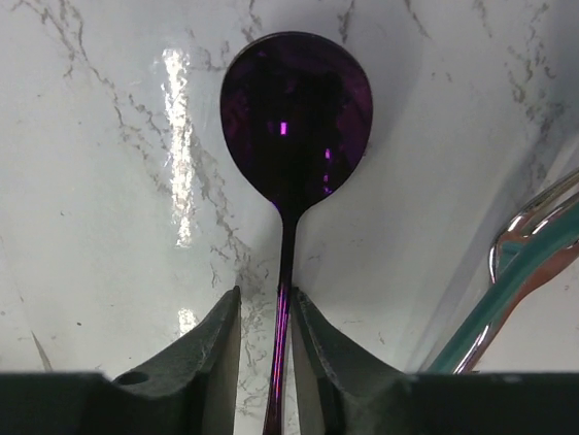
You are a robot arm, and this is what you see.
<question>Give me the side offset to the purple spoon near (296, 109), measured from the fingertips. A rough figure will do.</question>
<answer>Right 0.01 metres.</answer>
